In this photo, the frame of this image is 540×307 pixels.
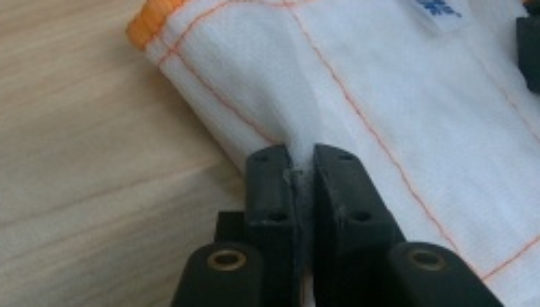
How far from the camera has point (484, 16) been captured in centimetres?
14.8

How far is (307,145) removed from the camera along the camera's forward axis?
0.320 feet

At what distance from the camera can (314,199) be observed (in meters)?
0.093

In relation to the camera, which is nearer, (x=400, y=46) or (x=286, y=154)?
(x=286, y=154)

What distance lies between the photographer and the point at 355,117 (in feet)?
0.366

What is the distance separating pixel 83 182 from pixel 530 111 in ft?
0.400

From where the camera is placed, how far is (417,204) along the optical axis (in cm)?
10.4

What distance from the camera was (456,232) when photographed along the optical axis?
0.103 m

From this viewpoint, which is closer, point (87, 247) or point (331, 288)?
point (331, 288)

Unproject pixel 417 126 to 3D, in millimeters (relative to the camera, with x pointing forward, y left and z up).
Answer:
(116, -36, 7)

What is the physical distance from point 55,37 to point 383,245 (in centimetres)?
9.9

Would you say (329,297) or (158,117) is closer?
(329,297)

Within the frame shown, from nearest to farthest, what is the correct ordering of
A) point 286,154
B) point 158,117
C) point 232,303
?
point 232,303 → point 286,154 → point 158,117

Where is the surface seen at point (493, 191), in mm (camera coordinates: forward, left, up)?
(111, -53, -9)

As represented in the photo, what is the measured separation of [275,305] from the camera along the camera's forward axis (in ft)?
0.250

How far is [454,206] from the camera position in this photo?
4.16 inches

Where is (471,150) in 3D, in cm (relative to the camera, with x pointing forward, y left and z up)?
(11.7, -5.0, 0.1)

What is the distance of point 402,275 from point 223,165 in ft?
0.193

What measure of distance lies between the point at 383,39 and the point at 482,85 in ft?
0.100

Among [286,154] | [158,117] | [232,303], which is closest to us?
[232,303]

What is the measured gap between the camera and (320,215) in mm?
86
